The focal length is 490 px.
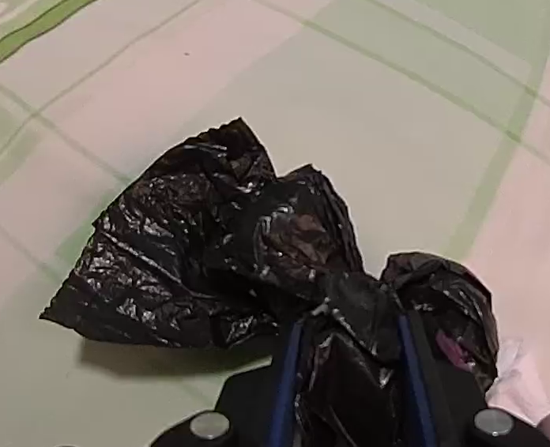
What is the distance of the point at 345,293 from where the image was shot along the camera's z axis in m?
0.117

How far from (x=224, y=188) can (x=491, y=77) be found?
16.6 centimetres

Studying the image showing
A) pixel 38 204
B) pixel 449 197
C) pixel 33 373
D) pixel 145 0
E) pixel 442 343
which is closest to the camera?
pixel 442 343

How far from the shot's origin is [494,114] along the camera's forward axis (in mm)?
216

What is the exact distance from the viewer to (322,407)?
0.351 feet

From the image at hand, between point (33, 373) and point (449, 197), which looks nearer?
point (33, 373)

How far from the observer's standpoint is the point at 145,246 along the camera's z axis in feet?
0.462

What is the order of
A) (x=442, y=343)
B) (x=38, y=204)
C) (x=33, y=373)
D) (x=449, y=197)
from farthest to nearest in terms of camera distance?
(x=449, y=197) → (x=38, y=204) → (x=33, y=373) → (x=442, y=343)

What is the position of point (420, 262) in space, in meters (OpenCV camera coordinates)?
(0.040, 0.011, 0.130)

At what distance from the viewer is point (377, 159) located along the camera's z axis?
19.5 centimetres

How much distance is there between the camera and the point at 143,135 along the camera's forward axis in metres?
0.188

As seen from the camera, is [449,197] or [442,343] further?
[449,197]

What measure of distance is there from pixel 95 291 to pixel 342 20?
0.183m

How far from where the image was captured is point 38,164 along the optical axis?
17.6cm

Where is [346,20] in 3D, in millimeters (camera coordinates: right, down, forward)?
(35, -106, 238)

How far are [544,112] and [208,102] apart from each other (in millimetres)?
171

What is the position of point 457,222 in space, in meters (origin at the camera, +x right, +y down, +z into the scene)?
(0.072, 0.000, 0.184)

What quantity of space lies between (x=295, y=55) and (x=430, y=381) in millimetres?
173

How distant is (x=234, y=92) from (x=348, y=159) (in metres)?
0.057

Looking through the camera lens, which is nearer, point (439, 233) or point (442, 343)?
point (442, 343)

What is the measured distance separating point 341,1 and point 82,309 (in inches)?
8.09

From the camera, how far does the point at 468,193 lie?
0.191 metres

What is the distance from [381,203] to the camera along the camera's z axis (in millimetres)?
184
